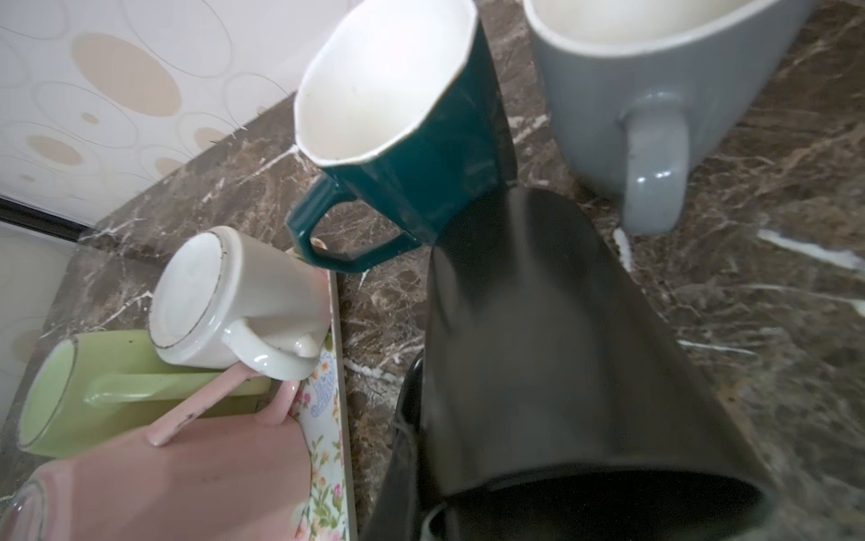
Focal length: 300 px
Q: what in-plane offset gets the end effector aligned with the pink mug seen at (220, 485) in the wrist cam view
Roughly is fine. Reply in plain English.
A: Roughly 110 mm left and 76 mm down.
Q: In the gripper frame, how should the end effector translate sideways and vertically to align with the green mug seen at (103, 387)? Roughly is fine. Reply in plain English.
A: Move 184 mm left and 43 mm down.
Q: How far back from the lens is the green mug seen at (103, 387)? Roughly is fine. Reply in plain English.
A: Roughly 169 mm from the viewpoint.
